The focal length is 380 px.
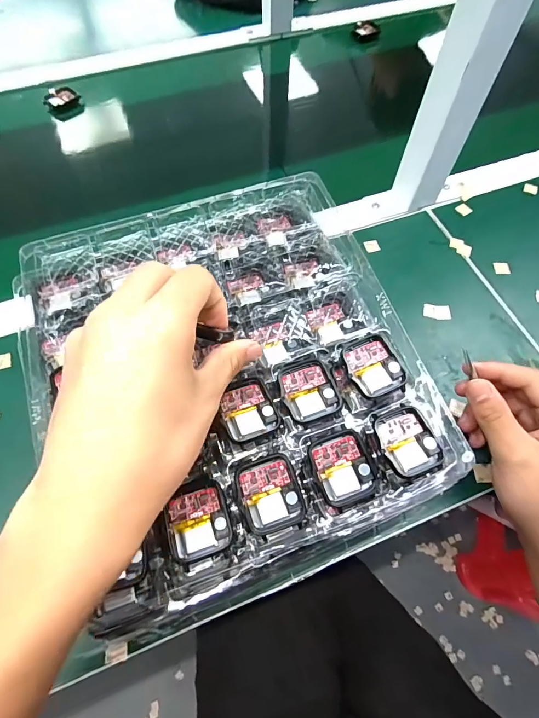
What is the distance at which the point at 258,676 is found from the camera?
366 mm

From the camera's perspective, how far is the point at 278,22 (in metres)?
0.628

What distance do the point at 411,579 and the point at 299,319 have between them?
2.969 feet

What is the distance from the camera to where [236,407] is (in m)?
0.256

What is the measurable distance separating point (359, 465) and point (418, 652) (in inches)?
11.62

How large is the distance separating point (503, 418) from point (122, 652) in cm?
31.9

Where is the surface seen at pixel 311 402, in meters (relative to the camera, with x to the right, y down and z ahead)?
(0.029, 0.030, 0.263)

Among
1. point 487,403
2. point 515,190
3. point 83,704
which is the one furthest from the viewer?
point 83,704

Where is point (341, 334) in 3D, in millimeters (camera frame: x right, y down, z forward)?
(57, -19, 297)

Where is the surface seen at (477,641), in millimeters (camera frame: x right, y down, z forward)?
(478, 649, 864)

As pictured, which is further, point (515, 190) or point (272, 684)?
point (515, 190)

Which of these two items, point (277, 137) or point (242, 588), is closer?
point (242, 588)

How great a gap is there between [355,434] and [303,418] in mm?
36

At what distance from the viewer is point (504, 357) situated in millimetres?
370

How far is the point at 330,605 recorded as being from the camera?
0.394 m

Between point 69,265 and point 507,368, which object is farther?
point 69,265

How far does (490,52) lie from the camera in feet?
1.025

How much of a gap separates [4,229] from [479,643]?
1690 millimetres

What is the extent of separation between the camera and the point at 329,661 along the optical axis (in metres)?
0.369

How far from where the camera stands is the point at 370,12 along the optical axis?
64.5cm

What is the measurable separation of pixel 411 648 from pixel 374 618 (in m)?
0.048

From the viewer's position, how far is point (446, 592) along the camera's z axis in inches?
35.63

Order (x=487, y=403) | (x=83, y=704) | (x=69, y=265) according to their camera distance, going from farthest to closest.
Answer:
(x=83, y=704) > (x=69, y=265) > (x=487, y=403)
